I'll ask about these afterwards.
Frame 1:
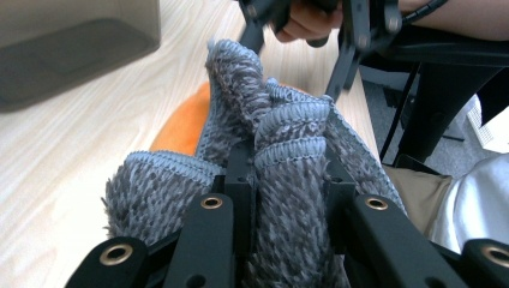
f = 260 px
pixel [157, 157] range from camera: 9.4cm.
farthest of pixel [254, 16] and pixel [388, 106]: Pixel [388, 106].
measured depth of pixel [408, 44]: 30.5cm.
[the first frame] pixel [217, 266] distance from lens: 5.1cm.
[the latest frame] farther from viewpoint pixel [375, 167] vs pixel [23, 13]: Pixel [23, 13].
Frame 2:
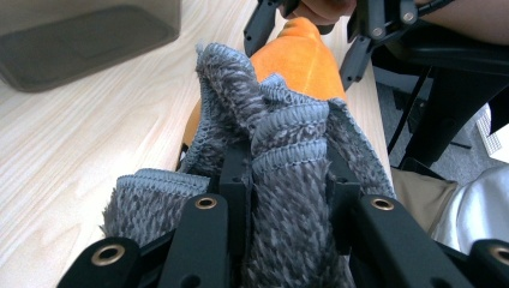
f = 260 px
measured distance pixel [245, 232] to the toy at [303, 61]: 9.0cm.
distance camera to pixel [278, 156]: 7.7cm.
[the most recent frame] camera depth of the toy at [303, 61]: 13.1cm.
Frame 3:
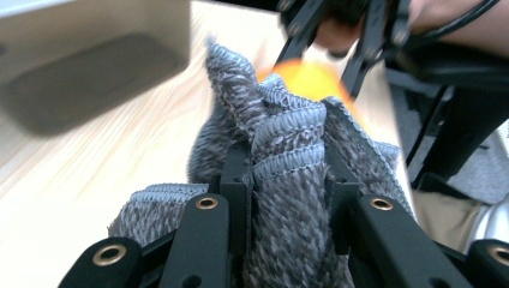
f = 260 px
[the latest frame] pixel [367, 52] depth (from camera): 16.6cm.
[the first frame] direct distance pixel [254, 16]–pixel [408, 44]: 23.1cm.
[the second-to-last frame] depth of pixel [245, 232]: 7.8cm.
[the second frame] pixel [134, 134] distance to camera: 23.5cm.
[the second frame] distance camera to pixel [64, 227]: 17.8cm.
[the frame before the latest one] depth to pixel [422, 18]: 32.1cm.
